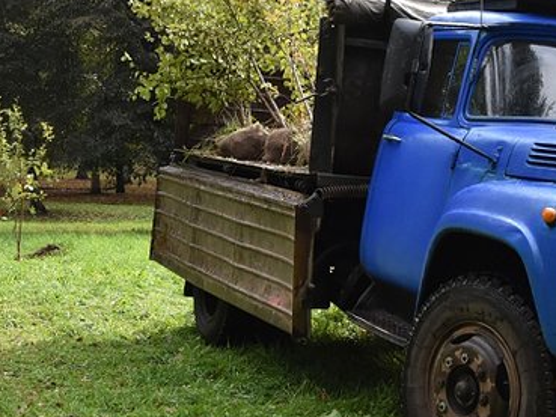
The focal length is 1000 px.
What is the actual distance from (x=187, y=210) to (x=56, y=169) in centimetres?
1600

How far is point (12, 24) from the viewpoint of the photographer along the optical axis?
22.2 metres

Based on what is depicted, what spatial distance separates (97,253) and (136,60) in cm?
711

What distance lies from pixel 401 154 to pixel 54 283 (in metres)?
7.17

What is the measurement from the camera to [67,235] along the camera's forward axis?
60.8ft

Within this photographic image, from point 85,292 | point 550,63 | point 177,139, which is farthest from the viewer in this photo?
point 85,292

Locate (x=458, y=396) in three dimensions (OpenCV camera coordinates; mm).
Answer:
(875, 909, 4811)

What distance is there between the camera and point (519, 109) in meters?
5.29

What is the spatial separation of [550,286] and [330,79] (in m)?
2.67

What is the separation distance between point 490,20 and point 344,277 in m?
2.13

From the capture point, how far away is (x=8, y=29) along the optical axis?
22284 mm

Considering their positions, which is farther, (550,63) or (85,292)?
(85,292)

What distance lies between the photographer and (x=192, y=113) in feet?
30.9

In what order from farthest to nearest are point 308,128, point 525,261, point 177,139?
point 177,139 → point 308,128 → point 525,261

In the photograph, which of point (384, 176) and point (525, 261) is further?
point (384, 176)

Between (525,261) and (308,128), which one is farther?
(308,128)

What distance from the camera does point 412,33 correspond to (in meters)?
5.53

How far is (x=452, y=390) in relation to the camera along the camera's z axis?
4.88 meters

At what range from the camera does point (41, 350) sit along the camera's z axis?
8485mm

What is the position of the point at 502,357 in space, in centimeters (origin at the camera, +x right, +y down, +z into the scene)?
(104, 69, 460)

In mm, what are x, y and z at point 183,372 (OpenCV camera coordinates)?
(-703, 1221, 7501)

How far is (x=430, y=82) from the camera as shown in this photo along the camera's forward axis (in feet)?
18.8

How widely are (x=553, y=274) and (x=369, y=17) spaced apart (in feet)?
9.26
